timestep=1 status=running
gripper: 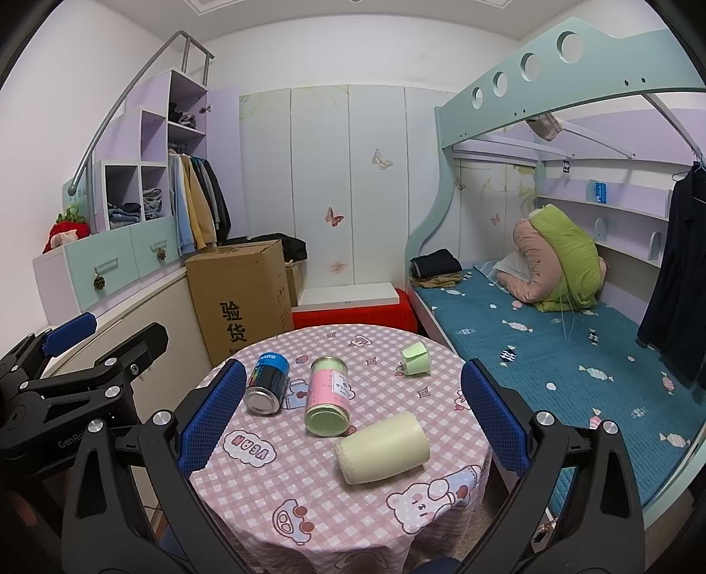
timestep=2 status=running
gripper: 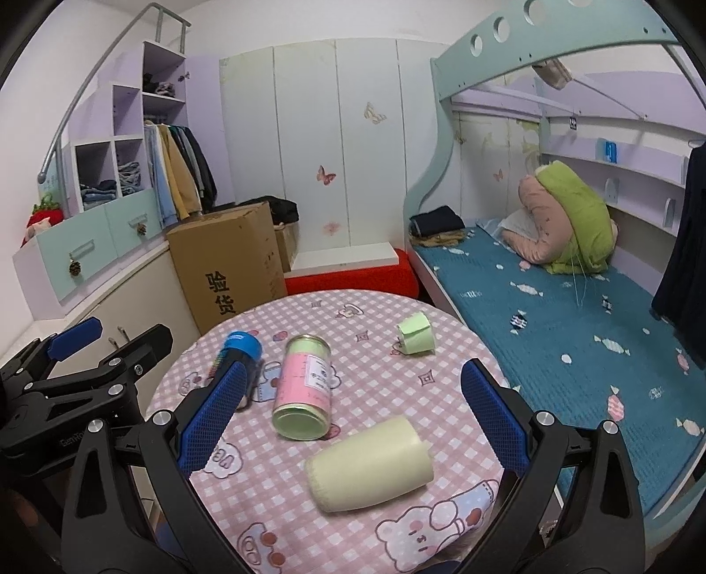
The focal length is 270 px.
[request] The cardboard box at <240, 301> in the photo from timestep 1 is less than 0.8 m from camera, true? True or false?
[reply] False.
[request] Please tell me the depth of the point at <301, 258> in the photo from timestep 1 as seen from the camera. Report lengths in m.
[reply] From the lens, the point at <301, 258> in the photo from timestep 1 is about 1.76 m away.
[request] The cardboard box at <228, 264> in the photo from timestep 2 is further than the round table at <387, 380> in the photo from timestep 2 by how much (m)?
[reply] Subtracting the depth of the round table at <387, 380> in the photo from timestep 2 from that of the cardboard box at <228, 264> in the photo from timestep 2 gives 0.73 m.
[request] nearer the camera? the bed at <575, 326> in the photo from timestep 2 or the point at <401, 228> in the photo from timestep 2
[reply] In the depth comparison of the bed at <575, 326> in the photo from timestep 2 and the point at <401, 228> in the photo from timestep 2, the closer one is the bed at <575, 326> in the photo from timestep 2.
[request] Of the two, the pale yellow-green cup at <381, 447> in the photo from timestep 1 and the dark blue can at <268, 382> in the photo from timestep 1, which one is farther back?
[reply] Depth comparison of the pale yellow-green cup at <381, 447> in the photo from timestep 1 and the dark blue can at <268, 382> in the photo from timestep 1: the farther is the dark blue can.
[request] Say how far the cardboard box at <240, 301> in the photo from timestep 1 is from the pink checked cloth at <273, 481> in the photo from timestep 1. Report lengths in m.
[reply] The distance of the cardboard box at <240, 301> in the photo from timestep 1 from the pink checked cloth at <273, 481> in the photo from timestep 1 is about 1.04 m.
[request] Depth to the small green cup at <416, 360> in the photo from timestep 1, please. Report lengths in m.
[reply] The distance between the lens and the small green cup at <416, 360> in the photo from timestep 1 is 0.48 m.
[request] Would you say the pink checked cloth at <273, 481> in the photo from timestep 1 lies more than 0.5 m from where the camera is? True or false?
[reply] False.
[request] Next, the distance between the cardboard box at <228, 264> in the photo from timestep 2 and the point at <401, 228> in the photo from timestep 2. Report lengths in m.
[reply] The cardboard box at <228, 264> in the photo from timestep 2 and the point at <401, 228> in the photo from timestep 2 sit about 1.18 m from each other.
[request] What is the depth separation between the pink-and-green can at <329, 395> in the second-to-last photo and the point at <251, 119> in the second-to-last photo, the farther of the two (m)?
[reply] Subtracting the depth of the pink-and-green can at <329, 395> in the second-to-last photo from that of the point at <251, 119> in the second-to-last photo gives 1.19 m.
